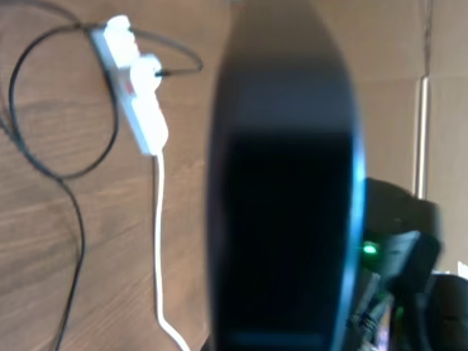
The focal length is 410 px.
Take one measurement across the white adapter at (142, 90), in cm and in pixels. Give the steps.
Real span ≈ 20.0 cm
Opposite edges: (111, 19), (165, 140)
Span in the image = √((165 - 111)² + (140 - 19)²) = 133 px
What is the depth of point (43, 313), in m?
0.488
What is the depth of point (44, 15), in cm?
47.7
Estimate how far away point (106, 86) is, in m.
0.583
